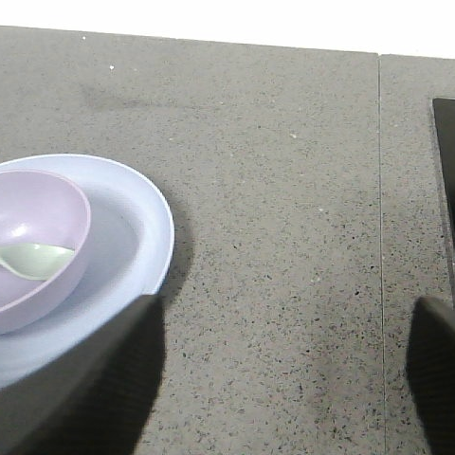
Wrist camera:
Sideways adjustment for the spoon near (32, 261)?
left 19.2 cm
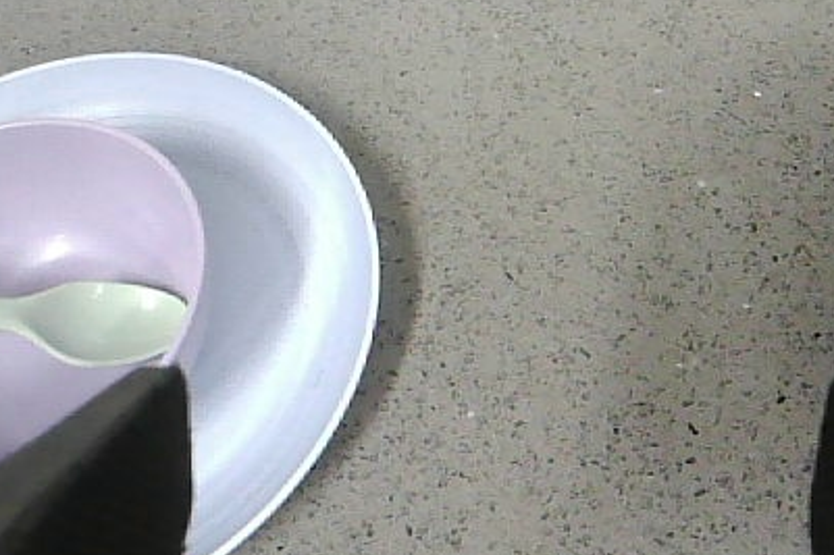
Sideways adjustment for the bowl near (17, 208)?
left 19.0 cm
